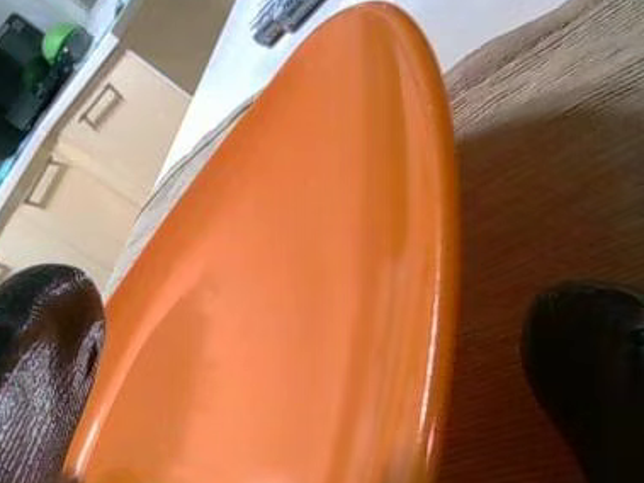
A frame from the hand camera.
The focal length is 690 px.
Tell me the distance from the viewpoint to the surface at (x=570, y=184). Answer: Roughly 0.137 meters from the viewpoint.
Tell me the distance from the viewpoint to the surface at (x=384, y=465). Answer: Roughly 0.070 meters from the viewpoint.
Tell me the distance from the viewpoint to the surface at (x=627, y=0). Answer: Roughly 0.156 meters from the viewpoint.
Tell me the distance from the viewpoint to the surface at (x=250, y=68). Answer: Roughly 0.408 meters from the viewpoint.
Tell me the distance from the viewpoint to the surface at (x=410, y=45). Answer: Roughly 0.112 meters from the viewpoint.
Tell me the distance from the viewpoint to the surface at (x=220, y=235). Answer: Roughly 0.217 meters from the viewpoint.
